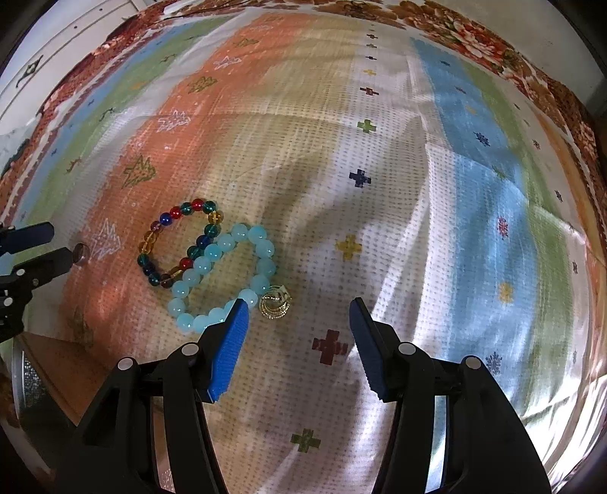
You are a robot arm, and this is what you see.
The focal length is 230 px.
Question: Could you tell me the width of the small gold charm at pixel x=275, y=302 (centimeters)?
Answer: about 1.9 cm

